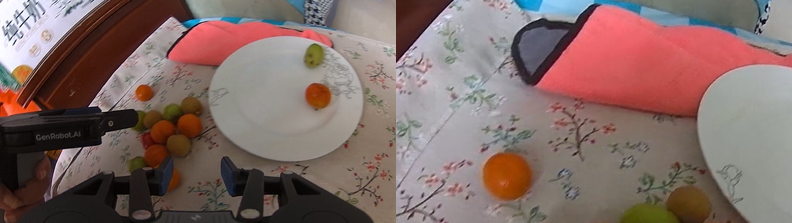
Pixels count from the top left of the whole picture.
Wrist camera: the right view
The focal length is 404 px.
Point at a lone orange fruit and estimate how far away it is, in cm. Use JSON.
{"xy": [506, 176], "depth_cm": 24.9}
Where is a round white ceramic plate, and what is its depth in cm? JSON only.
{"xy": [769, 157], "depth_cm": 29.0}
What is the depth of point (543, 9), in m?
0.428
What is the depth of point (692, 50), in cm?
34.6
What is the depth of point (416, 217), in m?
0.247
